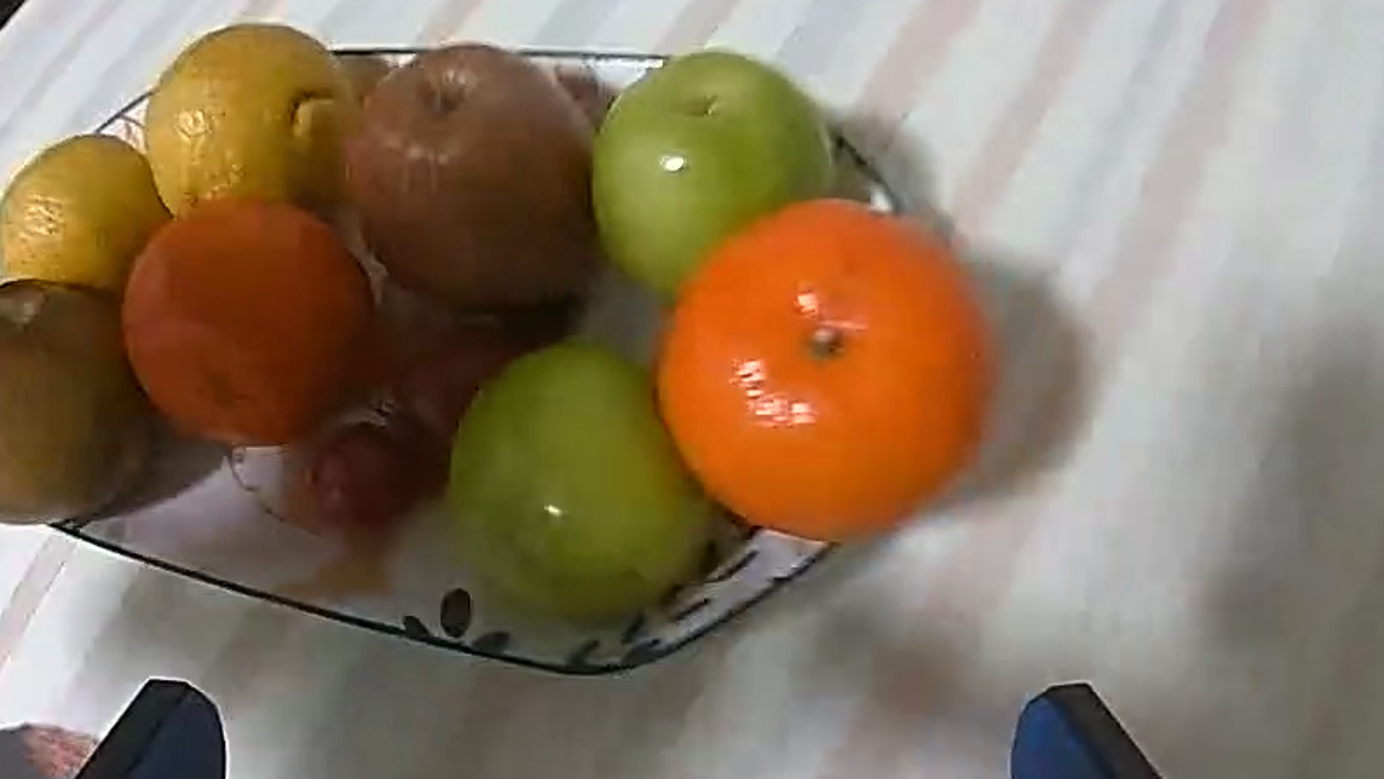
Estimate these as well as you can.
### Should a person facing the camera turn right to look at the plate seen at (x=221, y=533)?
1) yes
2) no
1

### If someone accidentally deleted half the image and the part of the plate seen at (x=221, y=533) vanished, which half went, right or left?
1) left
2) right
1

